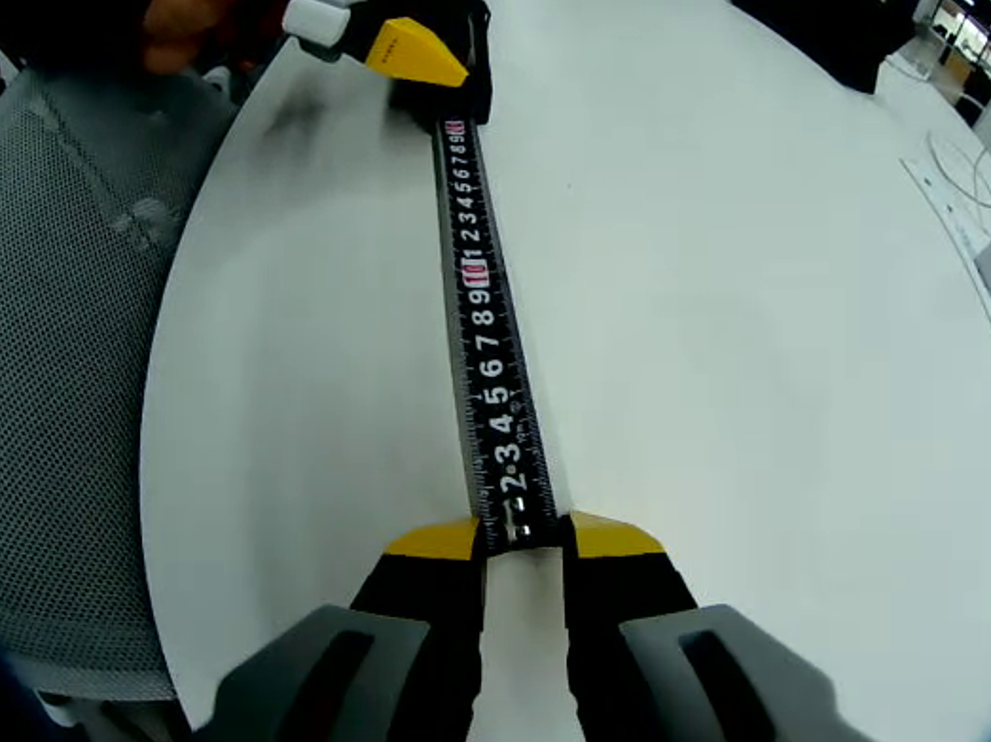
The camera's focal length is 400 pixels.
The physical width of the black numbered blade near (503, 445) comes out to 2 centimetres.
